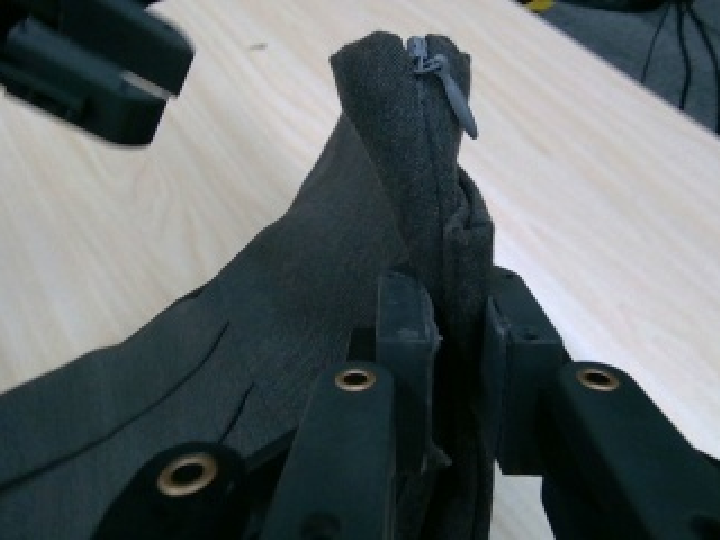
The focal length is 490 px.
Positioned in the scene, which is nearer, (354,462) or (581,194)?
(354,462)

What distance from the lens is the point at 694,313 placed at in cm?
27.0

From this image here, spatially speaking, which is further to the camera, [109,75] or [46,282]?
[46,282]

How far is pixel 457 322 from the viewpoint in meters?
0.092

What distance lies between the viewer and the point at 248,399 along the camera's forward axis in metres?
0.253

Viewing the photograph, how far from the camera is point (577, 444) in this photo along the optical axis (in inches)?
2.38

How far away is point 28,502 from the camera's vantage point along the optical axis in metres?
0.238

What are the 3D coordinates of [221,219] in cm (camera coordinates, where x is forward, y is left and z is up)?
(32.3, 8.8, 3.3)

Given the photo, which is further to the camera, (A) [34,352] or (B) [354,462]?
(A) [34,352]

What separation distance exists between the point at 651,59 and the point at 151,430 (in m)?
1.509

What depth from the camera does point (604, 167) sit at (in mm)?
330

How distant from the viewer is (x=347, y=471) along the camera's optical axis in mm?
54

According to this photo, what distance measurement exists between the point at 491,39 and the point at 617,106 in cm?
12.1

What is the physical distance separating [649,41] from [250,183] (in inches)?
56.77

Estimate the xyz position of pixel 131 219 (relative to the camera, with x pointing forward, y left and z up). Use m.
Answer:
(0.327, 0.146, 0.033)

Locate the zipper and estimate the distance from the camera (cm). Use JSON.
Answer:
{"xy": [457, 106], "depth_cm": 9.0}

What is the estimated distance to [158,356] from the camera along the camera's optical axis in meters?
0.273

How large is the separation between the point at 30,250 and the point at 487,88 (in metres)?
0.334
